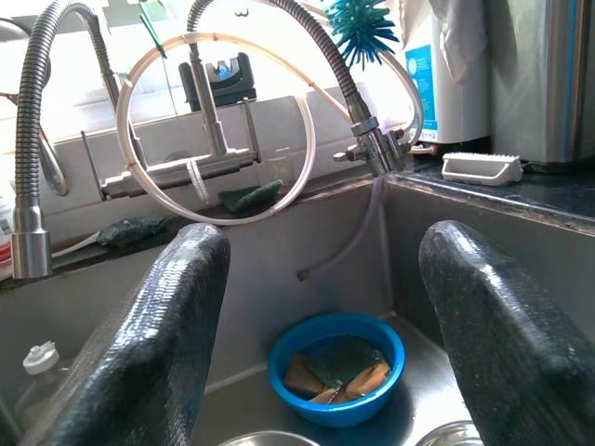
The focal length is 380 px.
How much farther from the viewer is the spot at column 30, row 340 than the spot at column 491, row 339? A rough figure will do. Answer in a sentence.
The range offset of the spot at column 30, row 340 beyond the spot at column 491, row 339 is 0.33 m.
From where this photo was taken, how far away is the spot at column 198, row 40? A rough figure will do. Answer in a sentence.
From the viewpoint of this photo, the spot at column 198, row 40 is 0.40 m away.
For my depth test, please say which of the spot at column 393, row 187 and the spot at column 468, row 213 is the farther object. Answer in a sentence.
For the spot at column 393, row 187 versus the spot at column 468, row 213, the deeper object is the spot at column 393, row 187.
depth from camera for the spot at column 150, row 210
A rough figure will do. Answer in a sentence.
Relative to the camera, the spot at column 150, row 210 sits at a depth of 0.45 m.
